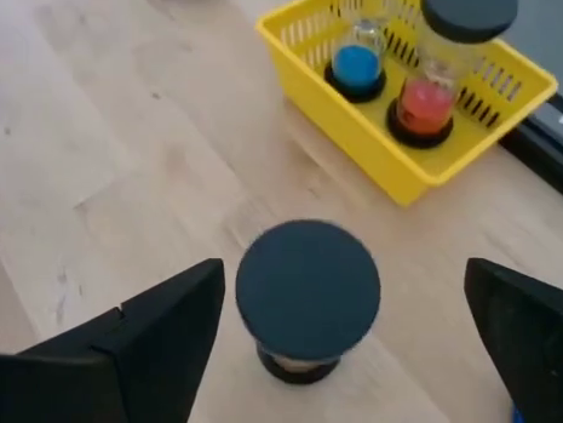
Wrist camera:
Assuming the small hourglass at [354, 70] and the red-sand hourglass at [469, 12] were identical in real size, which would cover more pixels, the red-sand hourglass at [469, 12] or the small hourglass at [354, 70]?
The red-sand hourglass.
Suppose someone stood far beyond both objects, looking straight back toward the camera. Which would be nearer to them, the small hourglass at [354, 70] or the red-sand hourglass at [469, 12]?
The small hourglass.
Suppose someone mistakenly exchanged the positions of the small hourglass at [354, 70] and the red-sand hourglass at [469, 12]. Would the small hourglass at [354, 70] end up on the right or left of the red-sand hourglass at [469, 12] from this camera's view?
Right.
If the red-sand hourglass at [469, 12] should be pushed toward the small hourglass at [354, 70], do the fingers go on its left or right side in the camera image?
Right.
